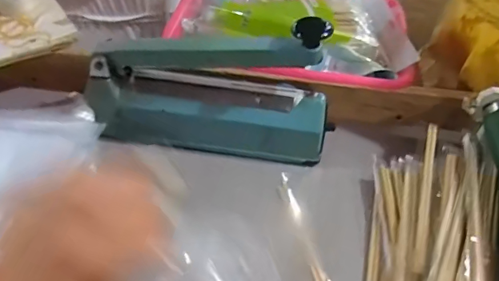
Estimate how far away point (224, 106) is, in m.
0.478
